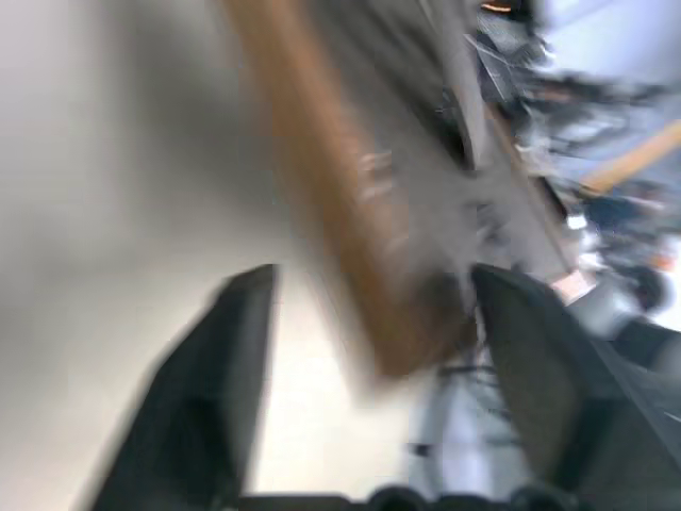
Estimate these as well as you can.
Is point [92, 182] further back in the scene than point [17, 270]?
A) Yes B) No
A)
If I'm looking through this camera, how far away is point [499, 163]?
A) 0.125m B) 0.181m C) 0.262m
B)
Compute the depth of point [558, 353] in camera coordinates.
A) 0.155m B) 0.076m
B)
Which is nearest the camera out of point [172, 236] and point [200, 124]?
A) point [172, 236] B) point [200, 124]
A)
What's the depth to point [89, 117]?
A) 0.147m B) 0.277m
A)
